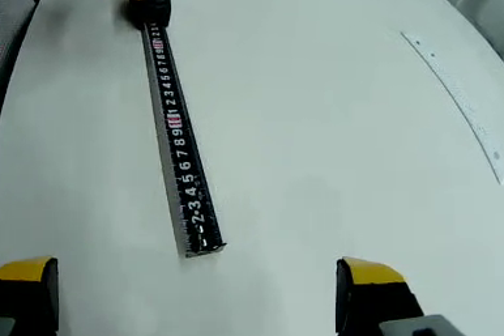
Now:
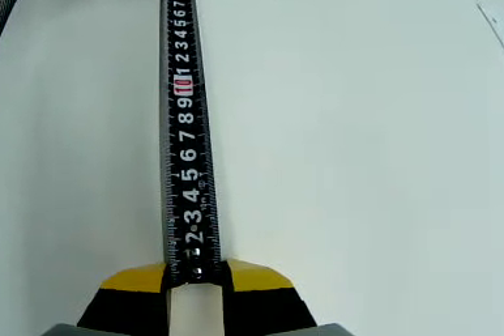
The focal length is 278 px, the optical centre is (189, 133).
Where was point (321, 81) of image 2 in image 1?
[269, 112]
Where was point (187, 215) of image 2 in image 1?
[190, 203]
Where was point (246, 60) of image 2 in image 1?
[213, 102]
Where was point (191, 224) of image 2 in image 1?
[193, 209]
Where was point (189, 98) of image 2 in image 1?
[180, 129]
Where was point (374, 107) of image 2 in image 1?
[310, 125]
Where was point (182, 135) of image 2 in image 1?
[178, 153]
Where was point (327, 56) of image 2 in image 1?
[272, 94]
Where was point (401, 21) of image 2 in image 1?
[330, 59]
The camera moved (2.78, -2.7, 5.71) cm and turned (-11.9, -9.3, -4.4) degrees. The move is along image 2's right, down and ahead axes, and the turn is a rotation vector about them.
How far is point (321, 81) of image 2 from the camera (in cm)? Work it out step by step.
Match in image 1: (269, 112)
Lens distortion: too large to triangulate
Depth ≈ 16.1 cm
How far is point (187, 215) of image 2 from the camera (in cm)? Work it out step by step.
Match in image 1: (190, 203)
Lens distortion: small
With the camera's turn undone = (190, 203) rotated by (11.9, 9.3, 4.4) degrees = (232, 146)
Parallax in y = 146 - 215 = -69 px
Pixels from centre = 146 - 133 = 13 px
Depth = (focal length × move down - pixels from centre × move ahead) / parallax = (278 × (-2.7) - 13 × 5.71) / (-69) = (-750.6 - 74.23) / (-69) = -824.83 / (-69) = 12.0 cm
